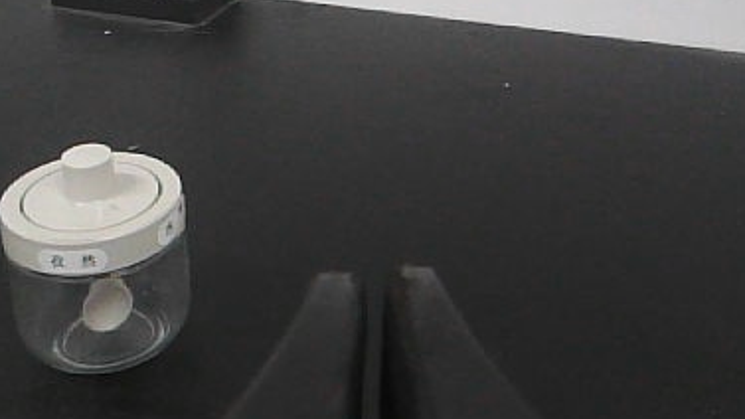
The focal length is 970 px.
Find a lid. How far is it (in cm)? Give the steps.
Location: (93, 210)
Edge pixels: (1, 223), (180, 193)
Size in the image = sqrt((180 - 1)**2 + (223 - 193)**2) = 181 px
Physical size ~ 7.7 cm
Depth = focal length * physical size / size in the image = 970 * 7.7 / 181 = 41.3 cm
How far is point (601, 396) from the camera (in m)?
0.448
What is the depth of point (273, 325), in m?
0.489
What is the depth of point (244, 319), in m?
0.494
